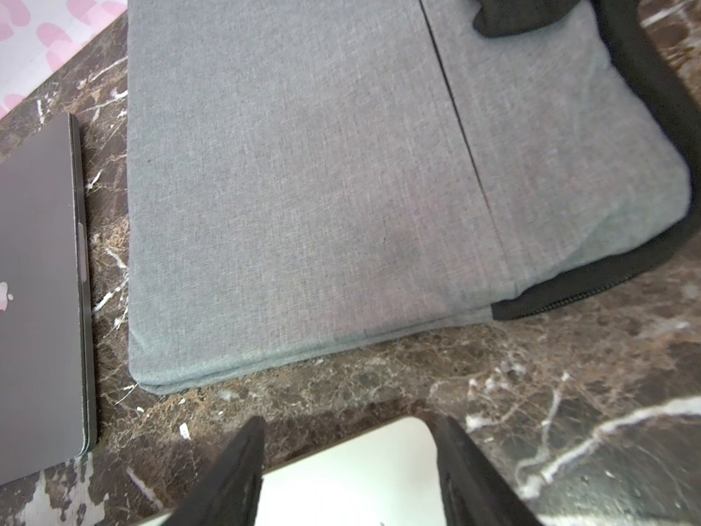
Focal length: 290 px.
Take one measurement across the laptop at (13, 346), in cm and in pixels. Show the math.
Real size: about 30.2 cm
Edge pixels: (13, 152), (13, 479)
Size in the image = 479 - 152 = 327 px
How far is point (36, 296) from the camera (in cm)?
26.2
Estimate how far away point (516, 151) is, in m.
0.130
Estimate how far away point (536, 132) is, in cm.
12.8
